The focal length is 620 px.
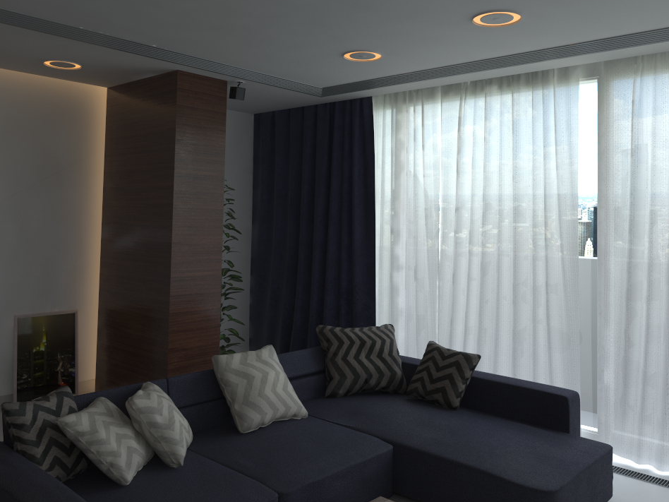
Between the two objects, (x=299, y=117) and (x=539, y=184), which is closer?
(x=539, y=184)

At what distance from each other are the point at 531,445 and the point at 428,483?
584 millimetres

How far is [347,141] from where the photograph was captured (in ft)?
18.1

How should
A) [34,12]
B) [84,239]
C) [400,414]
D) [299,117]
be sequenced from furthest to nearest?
[299,117] > [84,239] > [400,414] > [34,12]

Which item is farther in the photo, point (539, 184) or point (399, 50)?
point (539, 184)

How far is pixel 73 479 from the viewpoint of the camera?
2872 millimetres

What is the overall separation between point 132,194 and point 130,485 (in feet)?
8.64

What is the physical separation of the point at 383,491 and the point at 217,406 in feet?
3.36

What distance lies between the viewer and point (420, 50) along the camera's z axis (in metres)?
3.80

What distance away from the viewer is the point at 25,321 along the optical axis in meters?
4.92

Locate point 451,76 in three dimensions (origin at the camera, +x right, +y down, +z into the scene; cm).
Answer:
(87, -128, 448)

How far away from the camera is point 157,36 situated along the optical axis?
3.61m

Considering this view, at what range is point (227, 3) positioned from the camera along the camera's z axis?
9.91 ft

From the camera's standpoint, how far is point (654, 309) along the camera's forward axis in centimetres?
391

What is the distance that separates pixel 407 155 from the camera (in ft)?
16.9

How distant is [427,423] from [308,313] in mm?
2442

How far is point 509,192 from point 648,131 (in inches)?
41.0

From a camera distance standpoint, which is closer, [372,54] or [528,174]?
[372,54]

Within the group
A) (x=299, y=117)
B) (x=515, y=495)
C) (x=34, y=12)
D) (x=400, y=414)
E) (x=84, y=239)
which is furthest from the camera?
(x=299, y=117)

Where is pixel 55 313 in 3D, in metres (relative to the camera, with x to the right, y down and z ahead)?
(-2.24, 0.49, 5.08)

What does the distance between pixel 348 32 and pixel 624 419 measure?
2.93 m

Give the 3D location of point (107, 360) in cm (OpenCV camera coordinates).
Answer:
(-182, 87, 512)

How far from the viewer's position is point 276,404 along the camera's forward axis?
3618 mm
